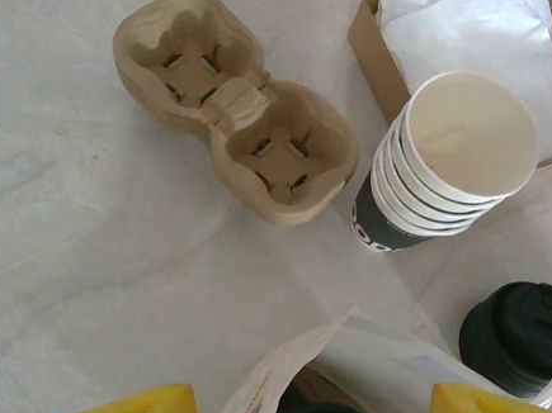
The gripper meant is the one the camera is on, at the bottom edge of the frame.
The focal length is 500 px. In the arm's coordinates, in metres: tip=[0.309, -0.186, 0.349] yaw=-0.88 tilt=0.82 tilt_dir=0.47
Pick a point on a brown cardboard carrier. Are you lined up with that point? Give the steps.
Brown cardboard carrier: at (190, 62)
Spot straight below the gripper: (216, 404)
Error right in the picture ≈ -0.041 m
Error up in the picture ≈ 0.288 m
Picture right, in the arm's axes = (cos(yaw), sin(yaw)) = (cos(-0.88), sin(-0.88)) = (0.637, -0.771)
Picture up, in the arm's axes = (-sin(yaw), cos(yaw)) = (0.771, 0.637)
Move = error right · picture right + error up · picture up = -0.041 · (0.637, -0.771) + 0.288 · (0.771, 0.637) = (0.196, 0.215) m
Target = tip + move = (0.309, -0.186) + (0.196, 0.215) = (0.505, 0.029) m
Distance to move = √(0.196² + 0.215²) = 0.291 m
Lined up (within 0.02 m)? 0.291 ≥ 0.02, so no
